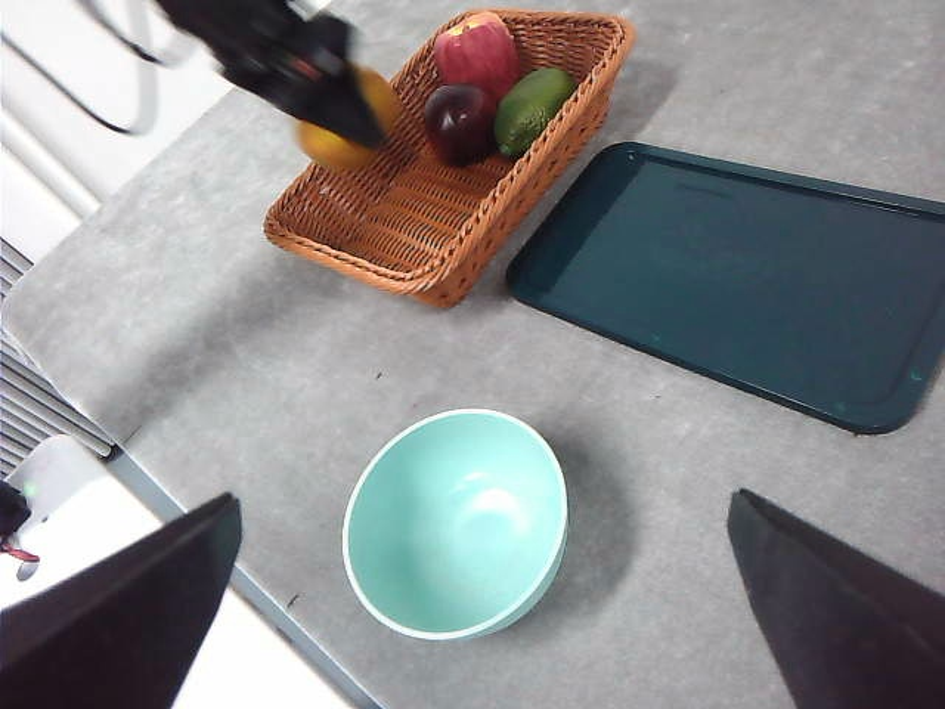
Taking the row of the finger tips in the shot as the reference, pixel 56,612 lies below it.
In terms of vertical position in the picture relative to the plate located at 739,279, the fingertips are further down.
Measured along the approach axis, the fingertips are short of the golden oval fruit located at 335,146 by 14.9 inches.
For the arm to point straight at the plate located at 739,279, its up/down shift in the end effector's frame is 1.5 inches down.
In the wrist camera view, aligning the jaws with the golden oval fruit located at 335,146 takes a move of 4.1 inches left and 1.5 inches up.
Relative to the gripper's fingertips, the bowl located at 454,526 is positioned 0.7 inches left, 6.4 inches down and 8.6 inches forward.
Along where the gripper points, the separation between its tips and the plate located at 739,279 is 11.9 inches.
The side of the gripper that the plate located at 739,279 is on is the right.
